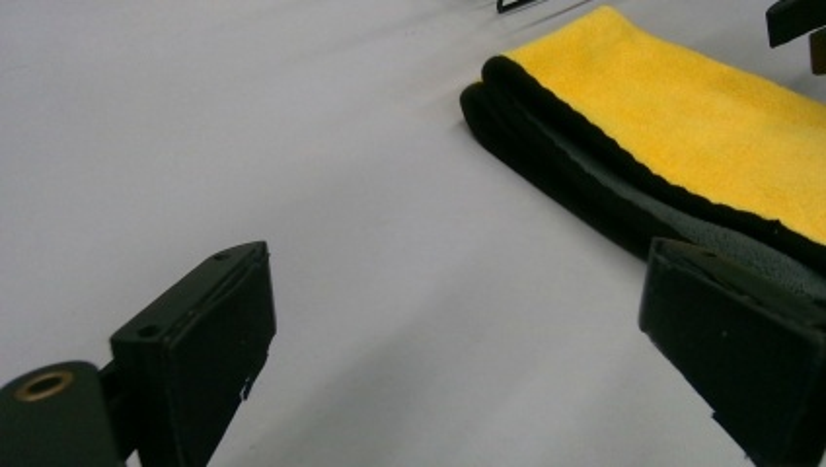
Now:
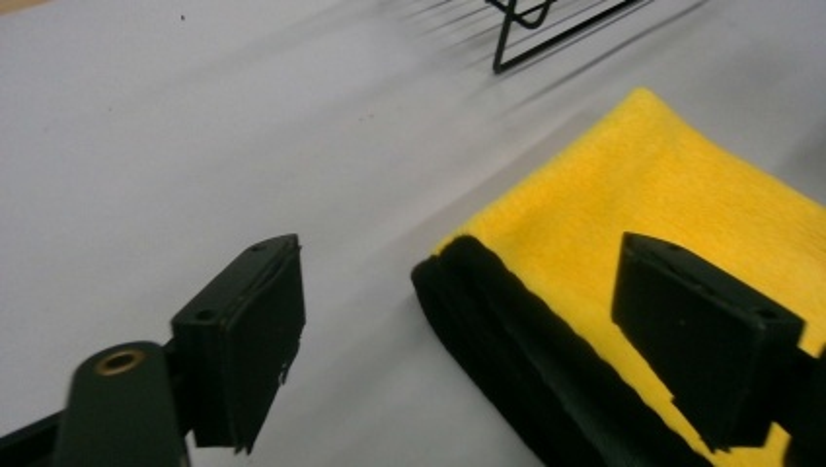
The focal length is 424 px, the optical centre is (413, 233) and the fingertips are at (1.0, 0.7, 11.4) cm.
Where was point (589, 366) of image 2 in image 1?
[600, 141]
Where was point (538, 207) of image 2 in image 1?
[542, 54]
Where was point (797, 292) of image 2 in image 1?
[717, 110]
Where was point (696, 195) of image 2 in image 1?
[647, 61]
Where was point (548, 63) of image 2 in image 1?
[537, 7]
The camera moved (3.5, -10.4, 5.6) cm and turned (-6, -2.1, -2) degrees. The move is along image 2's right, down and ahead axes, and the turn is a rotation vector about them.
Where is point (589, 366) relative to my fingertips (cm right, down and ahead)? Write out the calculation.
In image 1: (600, 141)
Lens distortion: small
Without the rotation = (600, 141) rotated by (6, 2.1, 2) degrees = (629, 98)
Shift in y = 98 - 366 = -268 px
Pixels from centre = 98 - 233 = -135 px
Depth = (focal length * move down - pixels from centre * move ahead) / shift = (424 * (-10.4) - (-135) * 5.6) / (-268) = (-4409.6 - (-756)) / (-268) = -3653.6 / (-268) = 13.6 cm
Right of the camera = (x - centre x) * depth / focal length = (589 - 413) * 13.6 / 424 = 5.6 cm
Down from the camera = (y - centre y) * depth / focal length = (366 - 233) * 13.6 / 424 = 4.3 cm
Offset = (right, down, depth) - fingertips = (5.6, 4.3, 13.6) - (1.0, 0.7, 11.4) = (4.6, 3.6, 2.2) cm
Is that point where the fingertips would close? no
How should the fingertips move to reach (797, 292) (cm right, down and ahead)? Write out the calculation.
In image 1: (717, 110)
Lens distortion: small
Without the rotation = (717, 110) rotated by (6, 2.1, 2) degrees = (758, 68)
Shift in y = 68 - 292 = -224 px
Pixels from centre = 68 - 233 = -165 px
Depth = (focal length * move down - pixels from centre * move ahead) / shift = (424 * (-10.4) - (-165) * 5.6) / (-224) = (-4409.6 - (-924)) / (-224) = -3485.6 / (-224) = 15.6 cm
Right of the camera ~ 14.3 cm
Down from the camera ~ 2.2 cm
Offset = (right, down, depth) - fingertips = (14.3, 2.2, 15.6) - (1.0, 0.7, 11.4) = (13.3, 1.5, 4.2) cm
Is that point where the fingertips would close? no
